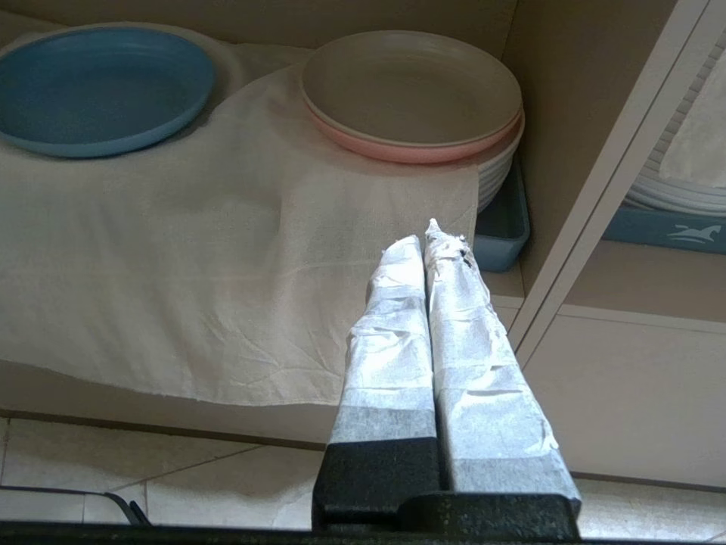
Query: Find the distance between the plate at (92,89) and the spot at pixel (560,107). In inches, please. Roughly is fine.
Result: 17
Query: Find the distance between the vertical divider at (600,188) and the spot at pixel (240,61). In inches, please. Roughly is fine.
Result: 14
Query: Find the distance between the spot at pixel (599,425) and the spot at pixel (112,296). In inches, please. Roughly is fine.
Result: 22
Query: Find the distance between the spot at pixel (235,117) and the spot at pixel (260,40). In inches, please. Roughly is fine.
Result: 10
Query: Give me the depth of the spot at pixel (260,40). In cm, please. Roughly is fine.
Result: 62
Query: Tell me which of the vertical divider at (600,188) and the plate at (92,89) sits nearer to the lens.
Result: vertical divider
